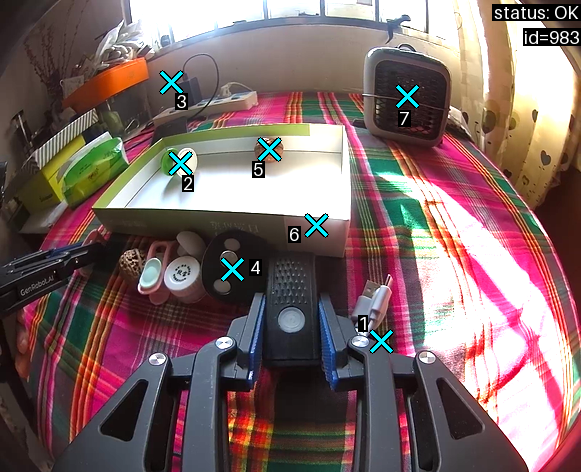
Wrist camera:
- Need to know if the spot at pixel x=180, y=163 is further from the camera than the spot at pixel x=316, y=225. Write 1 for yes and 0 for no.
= 1
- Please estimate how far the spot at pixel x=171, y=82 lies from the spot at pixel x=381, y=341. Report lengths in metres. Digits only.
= 0.738
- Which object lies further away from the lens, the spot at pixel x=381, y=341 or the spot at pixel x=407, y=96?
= spot at pixel x=407, y=96
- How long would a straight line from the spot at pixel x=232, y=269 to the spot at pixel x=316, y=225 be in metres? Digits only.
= 0.054
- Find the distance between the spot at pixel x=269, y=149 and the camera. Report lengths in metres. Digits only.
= 0.214
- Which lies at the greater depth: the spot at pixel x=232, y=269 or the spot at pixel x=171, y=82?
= spot at pixel x=171, y=82
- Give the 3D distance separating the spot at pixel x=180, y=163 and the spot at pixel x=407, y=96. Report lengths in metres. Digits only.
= 0.281
